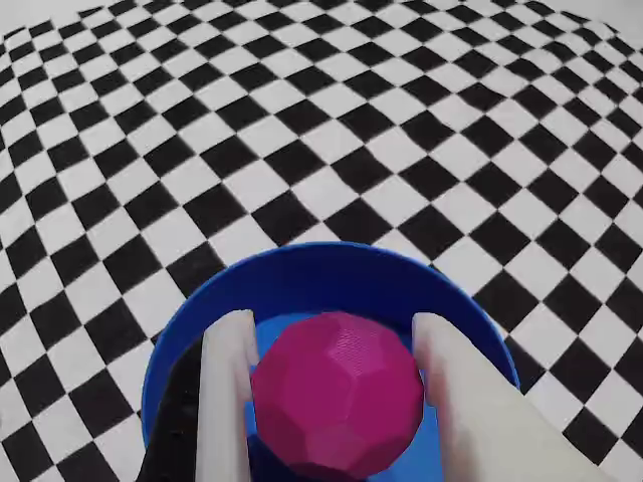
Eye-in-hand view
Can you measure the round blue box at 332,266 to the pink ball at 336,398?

That's roughly 7.9 centimetres.

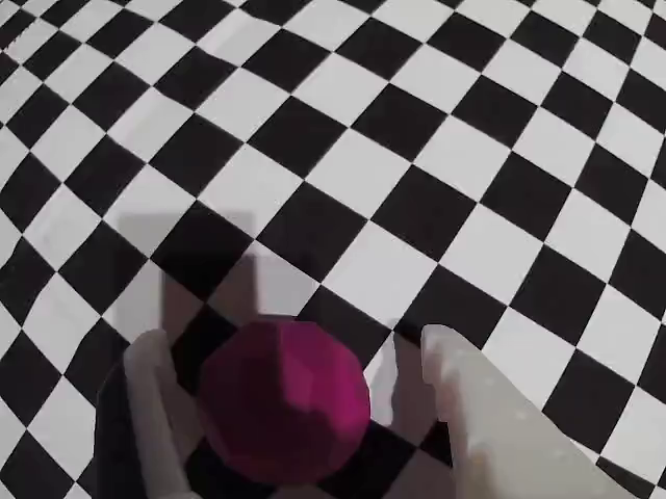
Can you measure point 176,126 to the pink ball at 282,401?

That's roughly 9.3 centimetres.

